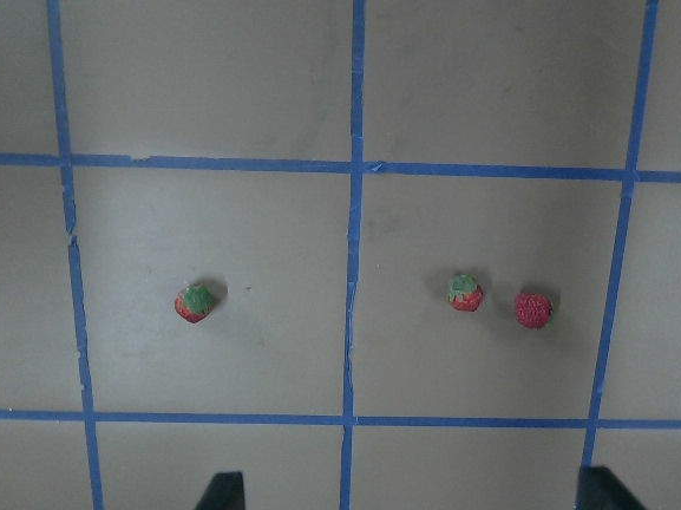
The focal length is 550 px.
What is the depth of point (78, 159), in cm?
45.9
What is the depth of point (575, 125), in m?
0.46
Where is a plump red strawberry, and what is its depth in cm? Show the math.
Location: (534, 307)
Endpoints: (516, 309), (552, 312)
Apparent size = sqrt((552 - 516)^2 + (312 - 309)^2) = 36 px
Physical size: about 3.0 cm
Depth = focal length * physical size / apparent size = 550 * 3.0 / 36 = 45.8 cm
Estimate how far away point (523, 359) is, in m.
0.52
